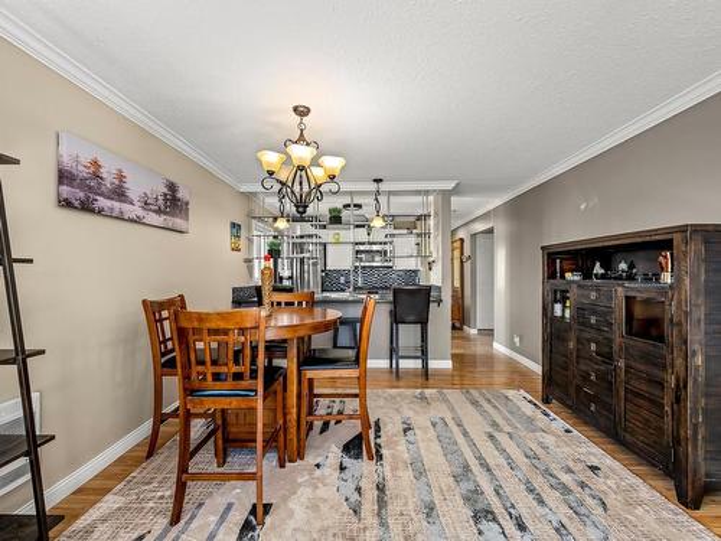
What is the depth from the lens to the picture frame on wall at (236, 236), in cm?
488.3
